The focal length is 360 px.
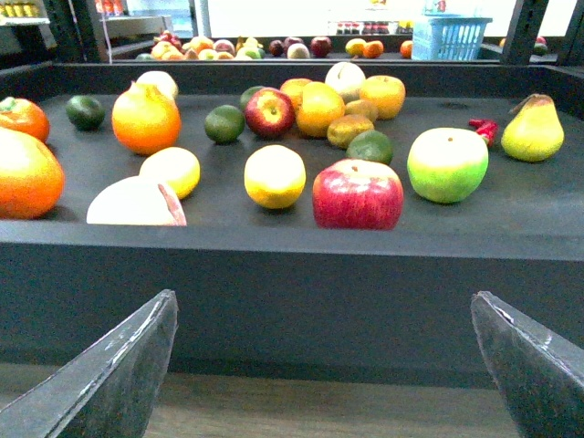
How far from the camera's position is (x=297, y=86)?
0.621 metres

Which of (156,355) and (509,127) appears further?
(509,127)

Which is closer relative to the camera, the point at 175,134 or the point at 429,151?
the point at 429,151

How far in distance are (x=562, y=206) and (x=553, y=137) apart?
0.484 feet

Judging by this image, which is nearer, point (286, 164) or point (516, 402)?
point (516, 402)

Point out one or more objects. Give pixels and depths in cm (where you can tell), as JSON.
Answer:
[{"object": "pale fruit", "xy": [135, 203]}, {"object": "shelf", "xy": [319, 284]}, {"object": "green apple", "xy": [447, 163], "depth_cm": 38.1}, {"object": "red apple", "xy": [356, 193], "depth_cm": 30.3}, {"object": "pear", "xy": [534, 130], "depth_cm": 49.8}]

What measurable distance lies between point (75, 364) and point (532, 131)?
1.938ft

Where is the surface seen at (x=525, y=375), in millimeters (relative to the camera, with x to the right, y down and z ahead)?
(52, 34, 80)

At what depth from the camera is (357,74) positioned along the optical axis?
72.2 centimetres

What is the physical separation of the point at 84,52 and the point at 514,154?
1212mm

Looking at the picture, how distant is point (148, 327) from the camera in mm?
82

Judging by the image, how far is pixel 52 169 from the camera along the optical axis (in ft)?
1.198

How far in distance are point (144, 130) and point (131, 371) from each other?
0.502 m

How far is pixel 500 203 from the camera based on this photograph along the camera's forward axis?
407mm

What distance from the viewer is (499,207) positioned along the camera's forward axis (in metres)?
0.399

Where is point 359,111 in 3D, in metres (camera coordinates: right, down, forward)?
(0.115, -0.190, 0.617)

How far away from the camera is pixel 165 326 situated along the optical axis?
0.301ft

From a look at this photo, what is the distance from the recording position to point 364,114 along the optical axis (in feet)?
2.008
